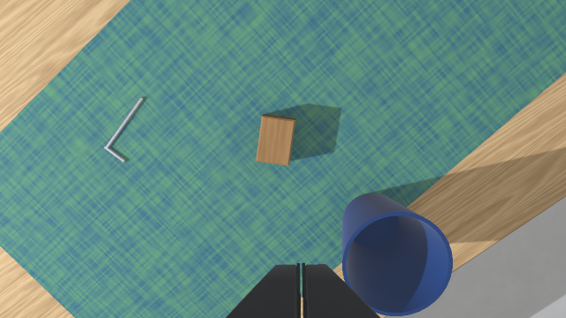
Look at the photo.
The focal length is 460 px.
Input: What is the distance between the hex key at <119, 130> and the point at <547, 6>, measured point to point?
Output: About 41.5 centimetres
Input: Depth estimate for the cup at <393, 256>, please.
Output: About 42.8 centimetres
Input: What's the length of the vector from the point at <169, 158> to the block at <275, 140>?
Output: About 11.0 centimetres
